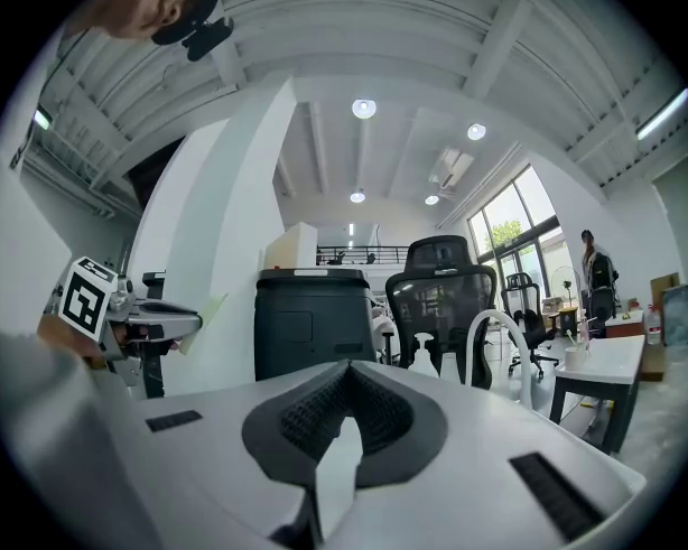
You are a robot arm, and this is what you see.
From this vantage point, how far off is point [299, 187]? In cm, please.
636.4 cm, roughly.
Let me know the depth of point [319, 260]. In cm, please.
About 621.7 cm from the camera.
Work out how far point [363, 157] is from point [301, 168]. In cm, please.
Just about 224.0 cm.
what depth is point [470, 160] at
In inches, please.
It's 154.0 in away.
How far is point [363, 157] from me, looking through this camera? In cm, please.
I'd say 492.9 cm.
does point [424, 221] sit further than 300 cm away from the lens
yep
